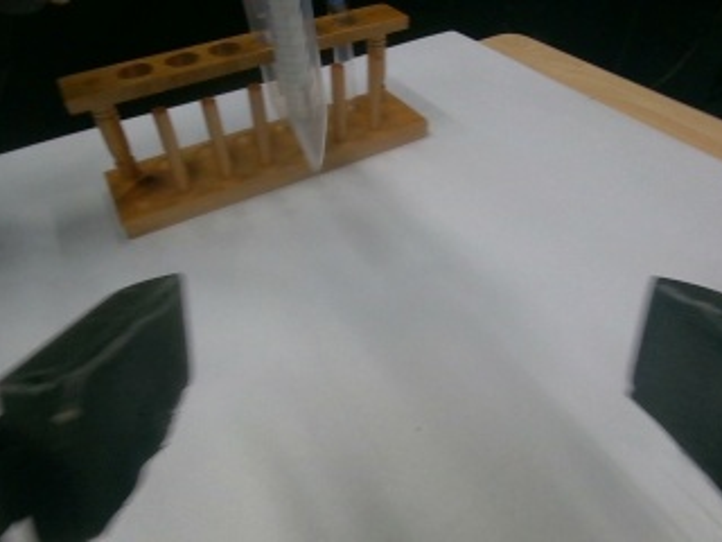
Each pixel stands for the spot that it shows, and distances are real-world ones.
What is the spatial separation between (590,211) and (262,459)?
25.8 centimetres

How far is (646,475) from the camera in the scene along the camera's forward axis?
0.206 m

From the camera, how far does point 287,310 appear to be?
0.908 ft

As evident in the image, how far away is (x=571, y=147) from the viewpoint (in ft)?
1.258

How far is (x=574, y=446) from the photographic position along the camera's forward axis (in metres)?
0.216

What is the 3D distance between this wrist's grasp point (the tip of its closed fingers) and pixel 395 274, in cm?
18.2

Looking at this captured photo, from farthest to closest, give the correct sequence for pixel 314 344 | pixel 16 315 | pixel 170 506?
pixel 16 315 → pixel 314 344 → pixel 170 506

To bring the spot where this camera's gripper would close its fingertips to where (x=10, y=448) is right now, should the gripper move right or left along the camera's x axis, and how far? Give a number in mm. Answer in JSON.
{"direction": "left", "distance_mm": 51}

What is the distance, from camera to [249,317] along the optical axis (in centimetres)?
27.4

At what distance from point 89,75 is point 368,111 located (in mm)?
191

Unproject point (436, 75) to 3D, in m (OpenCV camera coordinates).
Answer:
(0.074, -0.192, 0.481)

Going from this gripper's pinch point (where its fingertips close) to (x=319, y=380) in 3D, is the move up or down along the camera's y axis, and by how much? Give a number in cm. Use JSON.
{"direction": "down", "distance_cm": 4.8}

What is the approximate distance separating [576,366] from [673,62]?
1.407m

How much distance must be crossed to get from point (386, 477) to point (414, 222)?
170 mm

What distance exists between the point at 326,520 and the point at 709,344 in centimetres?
16.9

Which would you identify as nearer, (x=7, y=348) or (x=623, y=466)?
(x=623, y=466)

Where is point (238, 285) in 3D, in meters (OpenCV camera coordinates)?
(-0.073, 0.009, 0.291)

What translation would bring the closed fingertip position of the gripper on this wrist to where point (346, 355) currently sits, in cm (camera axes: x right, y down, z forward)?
(-1.6, 3.7, 14.2)

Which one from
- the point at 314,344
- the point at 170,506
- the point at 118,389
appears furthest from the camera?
the point at 314,344

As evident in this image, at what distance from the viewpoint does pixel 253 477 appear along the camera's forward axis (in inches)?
8.31

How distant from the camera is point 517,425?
0.224 meters

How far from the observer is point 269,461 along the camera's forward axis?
0.709 ft

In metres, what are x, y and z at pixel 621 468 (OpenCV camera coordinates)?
(0.111, 0.084, 0.208)

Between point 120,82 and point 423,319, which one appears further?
point 120,82

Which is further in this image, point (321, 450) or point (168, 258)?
point (168, 258)

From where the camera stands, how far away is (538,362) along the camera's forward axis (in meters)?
0.247
